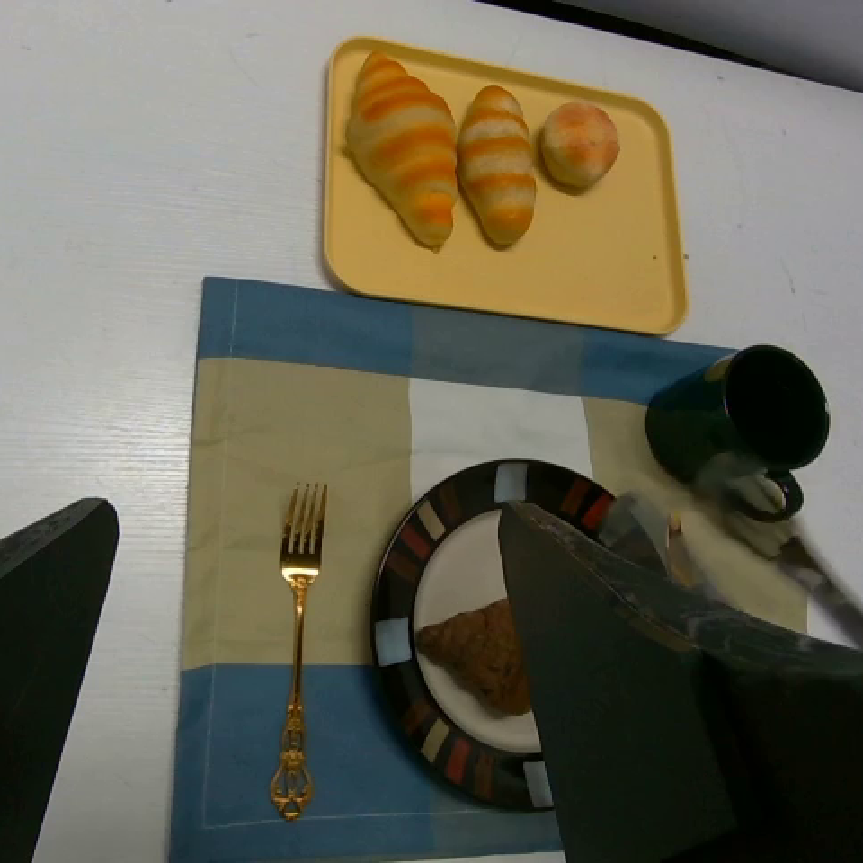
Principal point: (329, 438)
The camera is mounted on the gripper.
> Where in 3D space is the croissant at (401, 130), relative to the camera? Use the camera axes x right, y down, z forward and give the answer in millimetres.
(51, -218, 497)
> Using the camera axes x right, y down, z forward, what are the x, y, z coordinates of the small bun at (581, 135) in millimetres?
(198, -237, 550)
